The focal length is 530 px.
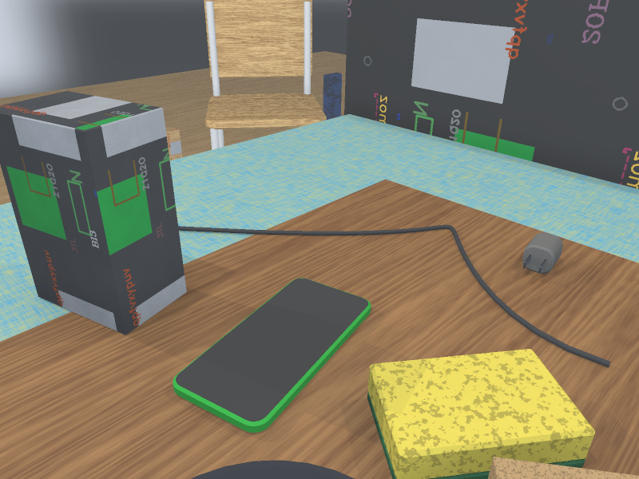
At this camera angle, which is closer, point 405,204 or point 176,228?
point 176,228

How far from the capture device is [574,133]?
65.8 centimetres

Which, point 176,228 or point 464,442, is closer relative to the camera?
point 464,442

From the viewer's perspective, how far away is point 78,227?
34.8 centimetres

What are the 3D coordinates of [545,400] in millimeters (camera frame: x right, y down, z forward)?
(122, 87, 286)

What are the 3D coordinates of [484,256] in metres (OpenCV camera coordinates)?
(0.149, 0.016, 0.479)

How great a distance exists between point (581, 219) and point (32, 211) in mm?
507

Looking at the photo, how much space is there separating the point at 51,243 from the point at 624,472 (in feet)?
1.247

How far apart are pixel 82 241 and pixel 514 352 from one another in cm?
28.5

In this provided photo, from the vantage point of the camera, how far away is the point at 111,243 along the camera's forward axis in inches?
13.47

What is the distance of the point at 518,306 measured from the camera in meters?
0.410

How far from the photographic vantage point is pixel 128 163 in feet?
1.112

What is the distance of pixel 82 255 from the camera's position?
35.9cm

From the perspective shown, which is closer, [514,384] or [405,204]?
[514,384]

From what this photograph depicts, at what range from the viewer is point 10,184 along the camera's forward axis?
0.367 meters

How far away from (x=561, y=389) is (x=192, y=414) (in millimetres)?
210

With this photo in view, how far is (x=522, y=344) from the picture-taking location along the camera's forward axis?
37.0 centimetres
